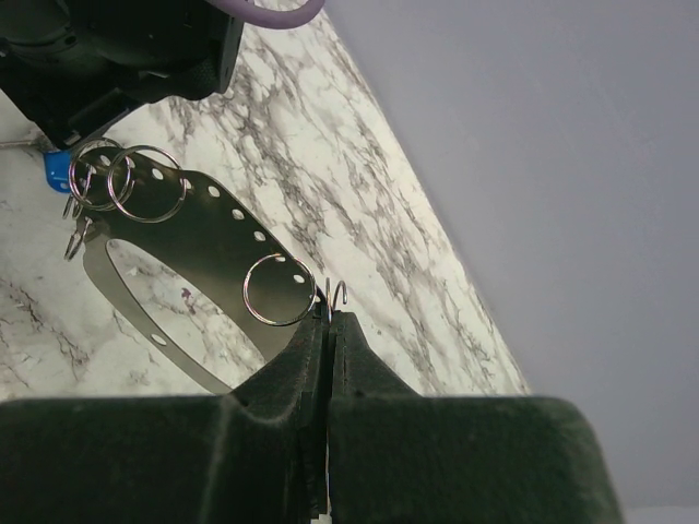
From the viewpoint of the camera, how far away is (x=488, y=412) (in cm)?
3.2

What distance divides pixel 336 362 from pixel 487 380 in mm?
628

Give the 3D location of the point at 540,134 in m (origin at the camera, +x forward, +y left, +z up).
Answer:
(0.640, -0.282, 0.196)

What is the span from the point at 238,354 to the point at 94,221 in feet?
0.852

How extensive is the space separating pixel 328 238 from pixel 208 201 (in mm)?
401

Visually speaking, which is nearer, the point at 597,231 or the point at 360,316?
the point at 360,316

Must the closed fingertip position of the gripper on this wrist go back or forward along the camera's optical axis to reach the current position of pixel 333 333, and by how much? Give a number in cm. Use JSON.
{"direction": "back", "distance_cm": 3.2}

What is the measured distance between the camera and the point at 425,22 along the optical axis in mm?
692

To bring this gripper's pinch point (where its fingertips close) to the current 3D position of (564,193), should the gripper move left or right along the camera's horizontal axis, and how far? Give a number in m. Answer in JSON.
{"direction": "right", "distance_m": 0.325}

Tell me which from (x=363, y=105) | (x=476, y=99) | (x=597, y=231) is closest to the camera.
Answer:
(x=597, y=231)

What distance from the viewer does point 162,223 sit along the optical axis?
0.455 feet

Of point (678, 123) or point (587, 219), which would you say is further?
point (587, 219)

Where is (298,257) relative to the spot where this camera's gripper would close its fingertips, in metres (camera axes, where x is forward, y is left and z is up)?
(0.336, 0.055, 0.029)

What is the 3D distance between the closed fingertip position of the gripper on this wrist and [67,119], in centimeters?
22.0

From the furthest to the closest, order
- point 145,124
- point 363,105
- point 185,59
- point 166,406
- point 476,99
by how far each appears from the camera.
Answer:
point 363,105 > point 476,99 > point 145,124 > point 185,59 > point 166,406

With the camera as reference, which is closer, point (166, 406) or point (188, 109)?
point (166, 406)

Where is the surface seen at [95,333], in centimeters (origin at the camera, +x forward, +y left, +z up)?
(31.2, 18.9, -5.0)

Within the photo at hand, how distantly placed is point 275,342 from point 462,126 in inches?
25.30

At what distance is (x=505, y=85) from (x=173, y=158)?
0.501 meters

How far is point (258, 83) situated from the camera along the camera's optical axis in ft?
1.825

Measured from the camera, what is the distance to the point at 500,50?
0.639 meters

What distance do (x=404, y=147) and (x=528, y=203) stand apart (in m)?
0.238

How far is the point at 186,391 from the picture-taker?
1.119 ft

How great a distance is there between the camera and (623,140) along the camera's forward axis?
0.580 meters

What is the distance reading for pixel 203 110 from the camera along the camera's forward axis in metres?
0.471

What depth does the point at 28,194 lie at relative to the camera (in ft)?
1.037

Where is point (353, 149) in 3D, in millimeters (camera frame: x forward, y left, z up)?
(654, -1, 177)
